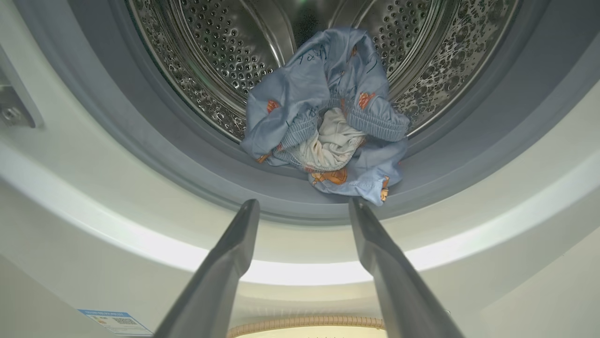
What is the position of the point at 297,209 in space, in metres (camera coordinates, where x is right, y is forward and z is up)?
(-0.002, 0.220, -0.029)

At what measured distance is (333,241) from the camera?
0.758 feet

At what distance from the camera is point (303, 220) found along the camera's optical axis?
0.226 m

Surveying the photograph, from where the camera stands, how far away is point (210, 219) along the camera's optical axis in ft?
0.710

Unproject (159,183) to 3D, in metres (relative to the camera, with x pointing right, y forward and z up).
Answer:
(-0.114, 0.186, -0.004)

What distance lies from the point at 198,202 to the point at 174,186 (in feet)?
0.080

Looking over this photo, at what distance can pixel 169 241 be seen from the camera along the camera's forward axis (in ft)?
0.716

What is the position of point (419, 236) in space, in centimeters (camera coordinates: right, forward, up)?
(11.5, 22.0, -5.6)

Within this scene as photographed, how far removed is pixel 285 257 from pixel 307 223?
42 mm

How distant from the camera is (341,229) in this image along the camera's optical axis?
0.230 meters

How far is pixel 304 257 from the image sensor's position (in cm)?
23.8

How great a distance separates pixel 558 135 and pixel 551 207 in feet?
0.266

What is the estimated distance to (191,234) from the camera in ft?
0.726

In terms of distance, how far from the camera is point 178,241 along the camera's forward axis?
0.218 m

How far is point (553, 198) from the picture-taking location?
199 mm
